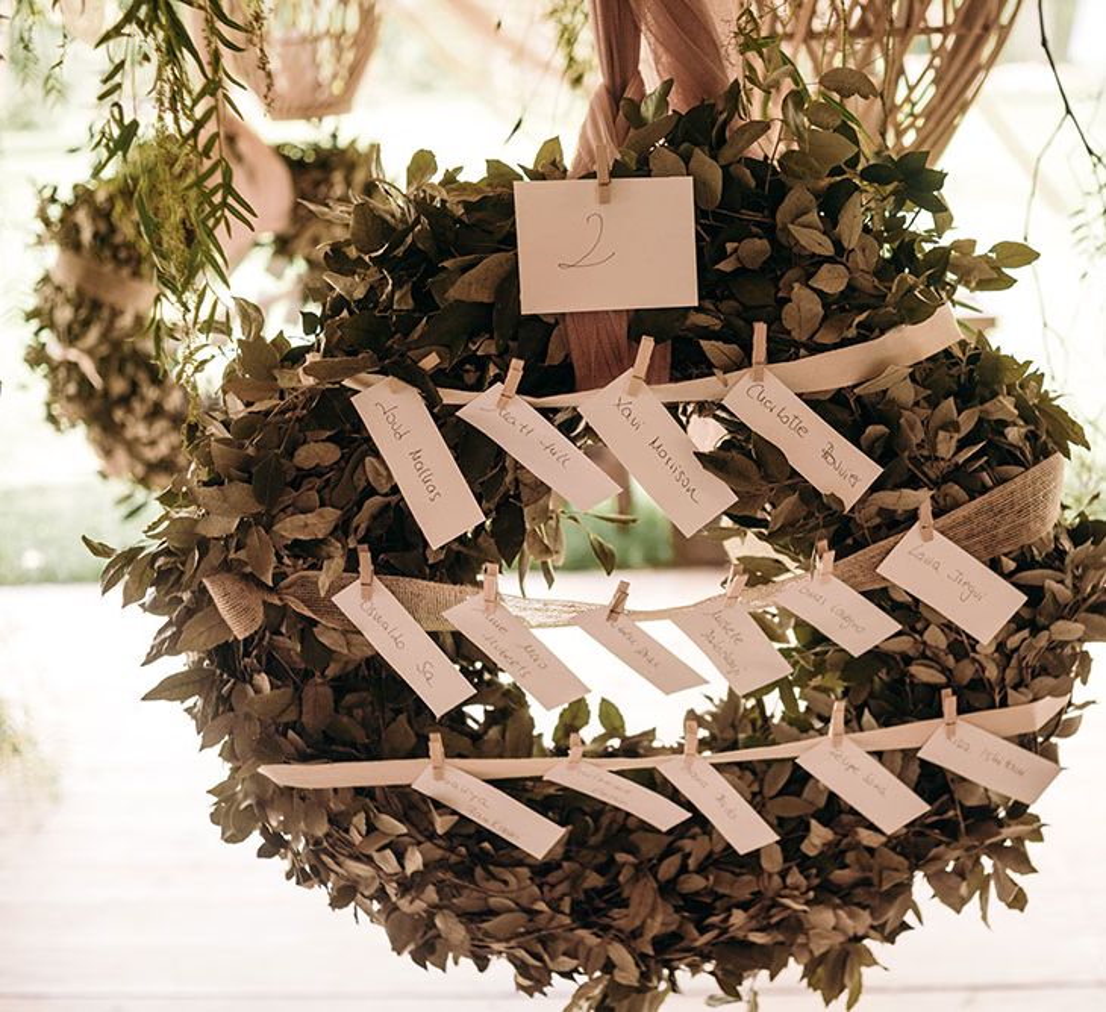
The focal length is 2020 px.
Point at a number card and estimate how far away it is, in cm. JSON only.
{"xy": [606, 244], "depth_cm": 176.2}
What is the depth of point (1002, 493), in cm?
179.3
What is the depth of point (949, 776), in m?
1.896
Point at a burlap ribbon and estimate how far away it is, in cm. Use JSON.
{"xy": [429, 599], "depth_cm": 182.8}
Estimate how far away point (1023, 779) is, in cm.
187.3
